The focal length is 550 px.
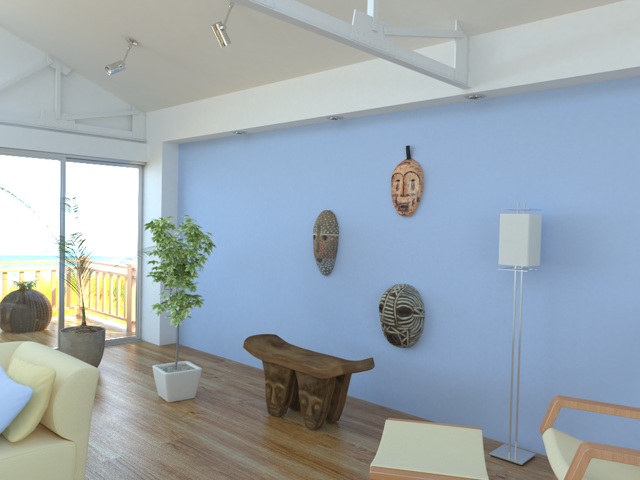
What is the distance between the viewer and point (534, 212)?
338cm

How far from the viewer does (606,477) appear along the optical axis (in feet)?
7.16

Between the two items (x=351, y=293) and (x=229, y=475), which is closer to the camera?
(x=229, y=475)

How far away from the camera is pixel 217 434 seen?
3561 mm

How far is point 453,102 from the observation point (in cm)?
372

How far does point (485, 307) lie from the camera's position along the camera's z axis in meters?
3.60

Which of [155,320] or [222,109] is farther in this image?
[155,320]

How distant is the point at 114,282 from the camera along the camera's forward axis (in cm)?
605

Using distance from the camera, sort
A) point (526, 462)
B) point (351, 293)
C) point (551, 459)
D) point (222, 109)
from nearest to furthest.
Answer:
point (551, 459) → point (526, 462) → point (351, 293) → point (222, 109)

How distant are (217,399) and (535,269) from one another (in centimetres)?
250

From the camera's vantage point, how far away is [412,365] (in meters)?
4.00

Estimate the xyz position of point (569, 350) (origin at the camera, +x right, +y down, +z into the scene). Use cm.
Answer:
(146, 65, 324)

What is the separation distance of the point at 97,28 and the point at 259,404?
337cm

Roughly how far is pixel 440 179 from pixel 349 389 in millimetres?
1806

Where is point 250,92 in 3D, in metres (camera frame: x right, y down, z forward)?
(-0.62, -1.31, 4.92)

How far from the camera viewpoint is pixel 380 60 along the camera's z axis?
3.93 meters

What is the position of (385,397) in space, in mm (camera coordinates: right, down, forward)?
(491, 1182, 4167)

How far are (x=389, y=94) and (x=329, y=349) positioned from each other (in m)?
2.08

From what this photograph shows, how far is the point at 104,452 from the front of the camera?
3246mm

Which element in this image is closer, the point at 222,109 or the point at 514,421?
the point at 514,421

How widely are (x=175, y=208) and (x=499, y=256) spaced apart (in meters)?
3.89

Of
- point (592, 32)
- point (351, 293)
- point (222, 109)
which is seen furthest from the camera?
point (222, 109)

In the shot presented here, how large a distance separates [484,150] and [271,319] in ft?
8.06
